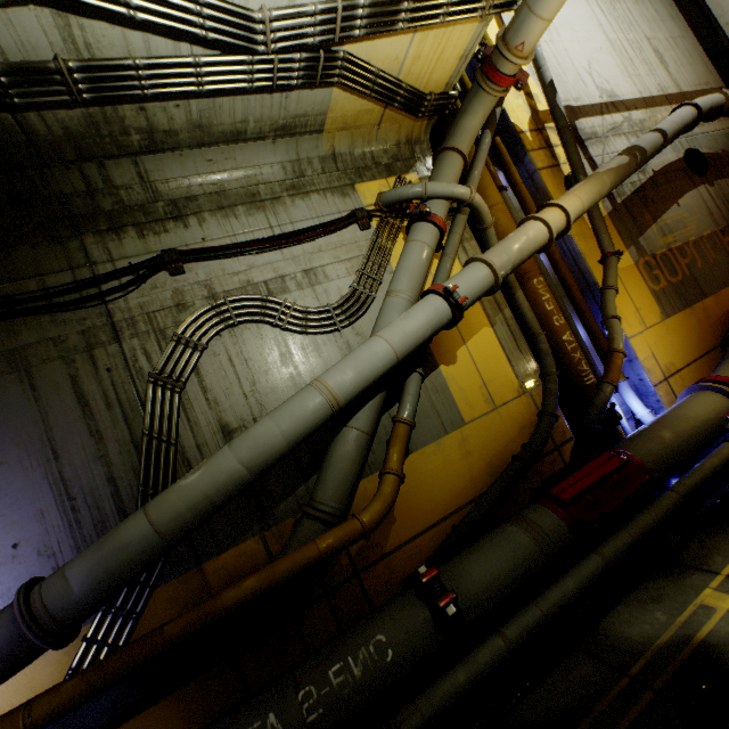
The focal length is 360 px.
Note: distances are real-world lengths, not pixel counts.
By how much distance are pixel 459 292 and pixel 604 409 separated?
330 cm

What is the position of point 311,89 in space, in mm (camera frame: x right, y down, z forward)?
(-732, -3803, 5039)

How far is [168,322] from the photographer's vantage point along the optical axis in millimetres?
4883

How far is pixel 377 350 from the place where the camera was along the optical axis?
4355mm

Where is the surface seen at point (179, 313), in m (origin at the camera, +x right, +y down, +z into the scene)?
(-2.52, -0.69, 4.95)

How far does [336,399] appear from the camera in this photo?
407 cm

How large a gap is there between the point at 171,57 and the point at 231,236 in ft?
6.79

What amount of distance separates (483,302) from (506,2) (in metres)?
4.08

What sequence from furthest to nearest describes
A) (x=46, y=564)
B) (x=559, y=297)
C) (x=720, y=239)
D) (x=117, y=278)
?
(x=720, y=239)
(x=559, y=297)
(x=117, y=278)
(x=46, y=564)

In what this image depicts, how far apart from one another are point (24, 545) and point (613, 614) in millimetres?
6159

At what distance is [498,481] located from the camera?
5488 millimetres

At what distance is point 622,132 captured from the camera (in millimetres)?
9109

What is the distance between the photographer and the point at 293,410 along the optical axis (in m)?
3.90

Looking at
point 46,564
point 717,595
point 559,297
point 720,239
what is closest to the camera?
point 717,595

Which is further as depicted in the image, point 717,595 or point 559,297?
point 559,297

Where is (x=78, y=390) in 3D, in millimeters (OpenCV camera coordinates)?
(-3457, 309, 4398)

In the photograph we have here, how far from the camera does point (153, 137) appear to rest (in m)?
4.72

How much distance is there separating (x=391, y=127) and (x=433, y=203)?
1819mm

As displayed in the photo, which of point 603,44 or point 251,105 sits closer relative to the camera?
point 251,105

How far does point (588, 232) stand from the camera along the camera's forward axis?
7.82m

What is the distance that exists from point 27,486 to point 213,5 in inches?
211

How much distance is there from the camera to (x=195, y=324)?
490cm

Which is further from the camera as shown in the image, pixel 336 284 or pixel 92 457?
pixel 336 284
